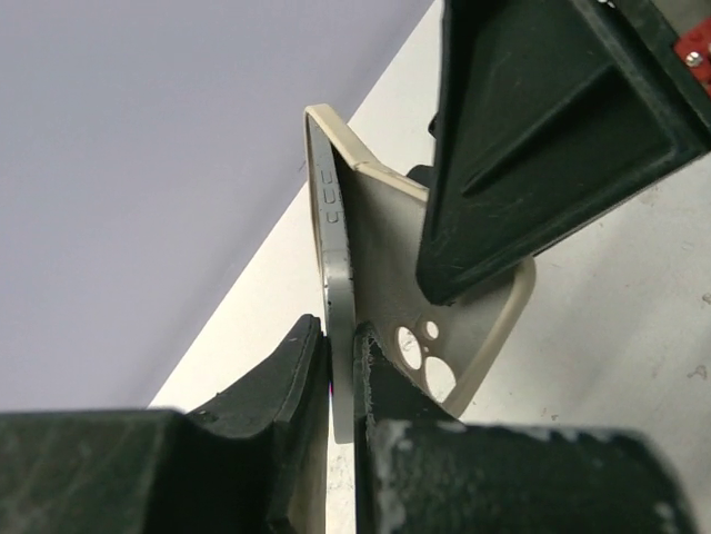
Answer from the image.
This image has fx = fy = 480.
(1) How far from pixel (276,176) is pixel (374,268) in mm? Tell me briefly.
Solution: approx 532 mm
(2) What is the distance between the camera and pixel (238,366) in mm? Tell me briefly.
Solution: Somewhere near 531 mm.
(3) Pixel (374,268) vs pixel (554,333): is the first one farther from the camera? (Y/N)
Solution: N.
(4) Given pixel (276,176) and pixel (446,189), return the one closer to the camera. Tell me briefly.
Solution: It looks like pixel (446,189) is nearer.
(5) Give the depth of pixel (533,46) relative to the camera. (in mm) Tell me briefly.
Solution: Around 109 mm.
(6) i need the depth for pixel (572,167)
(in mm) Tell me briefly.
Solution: Roughly 110 mm.
